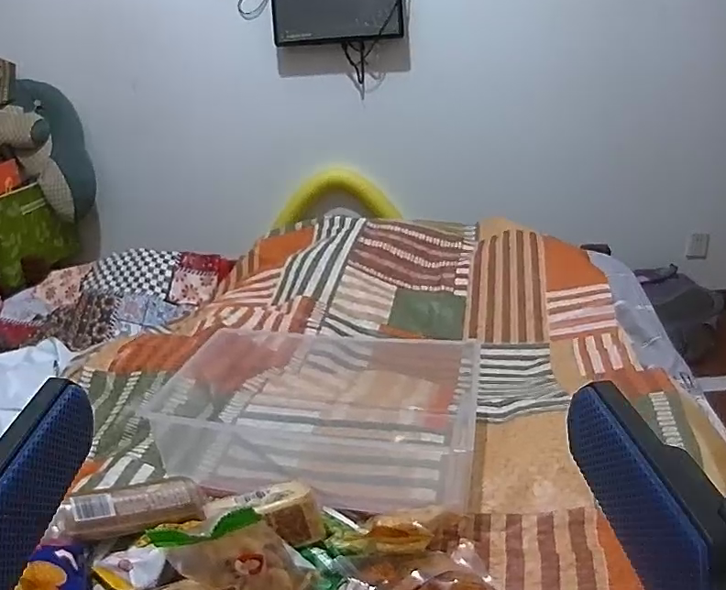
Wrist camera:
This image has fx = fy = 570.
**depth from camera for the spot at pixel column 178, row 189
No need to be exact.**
The camera is 1.9 m from the spot at pixel column 178, row 189.

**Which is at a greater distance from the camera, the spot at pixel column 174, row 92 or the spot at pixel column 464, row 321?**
the spot at pixel column 174, row 92

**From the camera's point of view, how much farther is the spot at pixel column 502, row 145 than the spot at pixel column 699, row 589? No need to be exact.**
by 1.6 m

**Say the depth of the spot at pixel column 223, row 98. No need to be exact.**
The spot at pixel column 223, row 98 sits about 1.7 m away.

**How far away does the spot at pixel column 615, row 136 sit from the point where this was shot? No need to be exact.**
About 1.6 m from the camera.

